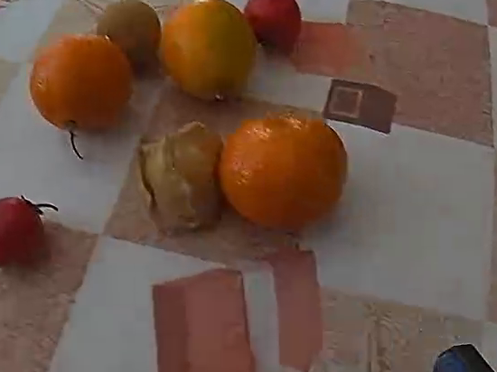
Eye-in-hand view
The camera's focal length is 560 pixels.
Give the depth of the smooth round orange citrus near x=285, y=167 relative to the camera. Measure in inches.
About 6.1in

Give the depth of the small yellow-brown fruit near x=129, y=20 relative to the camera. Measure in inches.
About 7.9in

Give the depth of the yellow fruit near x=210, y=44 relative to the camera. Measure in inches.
About 7.2in

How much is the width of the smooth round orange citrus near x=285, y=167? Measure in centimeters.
About 3.7cm

